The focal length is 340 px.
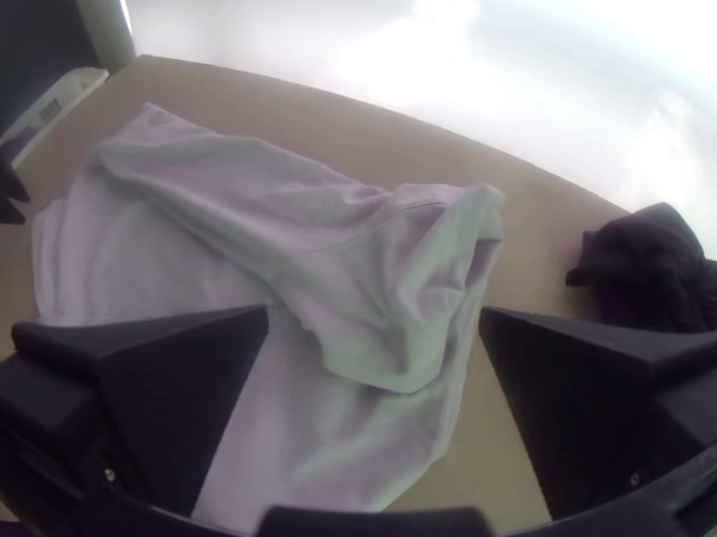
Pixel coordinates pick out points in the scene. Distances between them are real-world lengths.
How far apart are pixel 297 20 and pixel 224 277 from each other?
48.1 centimetres

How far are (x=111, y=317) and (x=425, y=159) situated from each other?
405mm

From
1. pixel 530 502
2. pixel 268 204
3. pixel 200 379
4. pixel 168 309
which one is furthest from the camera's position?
pixel 268 204

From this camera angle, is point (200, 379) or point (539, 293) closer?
point (200, 379)

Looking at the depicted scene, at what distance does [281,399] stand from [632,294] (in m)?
0.34

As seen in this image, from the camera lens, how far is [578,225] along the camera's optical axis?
34.1 cm

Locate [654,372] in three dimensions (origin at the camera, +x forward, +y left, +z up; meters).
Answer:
(0.038, -0.048, -0.019)

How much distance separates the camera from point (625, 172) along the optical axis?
0.40 metres

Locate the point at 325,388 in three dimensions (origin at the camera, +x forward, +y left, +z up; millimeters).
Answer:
(271, 28, -100)

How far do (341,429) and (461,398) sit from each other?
10.1cm

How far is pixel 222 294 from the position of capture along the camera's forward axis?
0.31m

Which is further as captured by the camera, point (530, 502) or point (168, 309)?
point (168, 309)

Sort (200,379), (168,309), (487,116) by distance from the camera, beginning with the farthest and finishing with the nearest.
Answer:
(487,116) → (168,309) → (200,379)

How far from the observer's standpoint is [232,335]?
86mm

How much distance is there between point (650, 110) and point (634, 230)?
0.742ft

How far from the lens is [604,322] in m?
0.28

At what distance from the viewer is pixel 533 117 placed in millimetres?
431

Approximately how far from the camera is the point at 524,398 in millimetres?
79

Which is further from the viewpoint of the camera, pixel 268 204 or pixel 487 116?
pixel 487 116

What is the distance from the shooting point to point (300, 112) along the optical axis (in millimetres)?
436

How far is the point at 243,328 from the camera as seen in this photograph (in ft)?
0.30

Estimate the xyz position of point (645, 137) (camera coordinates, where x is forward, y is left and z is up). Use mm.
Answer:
(342, -422, 178)

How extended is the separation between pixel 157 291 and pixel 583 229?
47.6 centimetres
